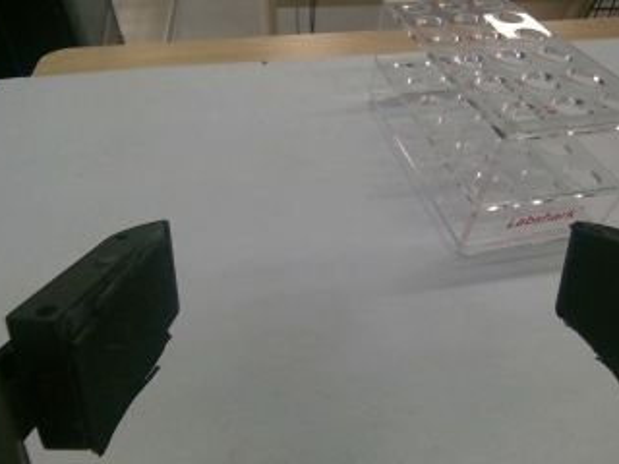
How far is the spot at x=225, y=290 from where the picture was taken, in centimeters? 19.1 cm
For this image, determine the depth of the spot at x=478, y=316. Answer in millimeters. 183 mm
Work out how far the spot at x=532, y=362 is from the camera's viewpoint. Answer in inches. 6.6 in
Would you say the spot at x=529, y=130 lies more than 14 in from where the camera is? No
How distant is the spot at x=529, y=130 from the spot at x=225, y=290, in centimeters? 14.3 cm
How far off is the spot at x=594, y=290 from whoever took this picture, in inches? 3.4 in
